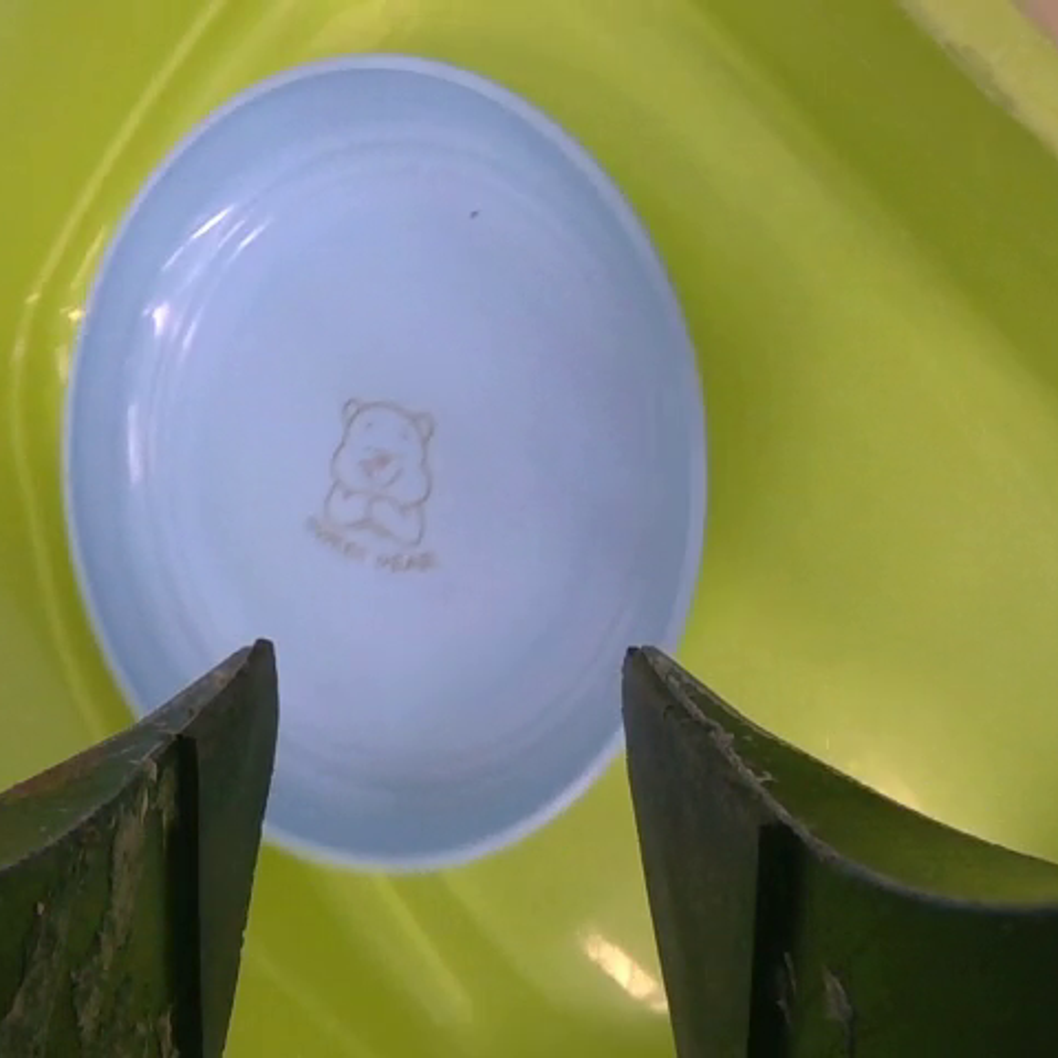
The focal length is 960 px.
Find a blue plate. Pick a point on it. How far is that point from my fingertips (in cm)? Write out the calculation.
Where the fingertips would meet: pixel (449, 667), depth ≈ 14.9 cm
Blue plate: pixel (384, 452), depth ≈ 26.1 cm
Ahead = object depth - fingertip depth = 26.1 - 14.9 = 11.2 cm
Right of the fingertips ≈ -2.1 cm
Down from the fingertips ≈ -4.3 cm
Straight-line distance = √(ahead² + right² + down²) = √(11.2² + (-2.1)² + (-4.3)²) = 12.2 cm
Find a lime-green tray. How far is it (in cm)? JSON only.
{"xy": [1039, 552], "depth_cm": 20.0}
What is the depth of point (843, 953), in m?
0.065
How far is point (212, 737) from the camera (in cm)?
10.9
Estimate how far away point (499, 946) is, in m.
0.273
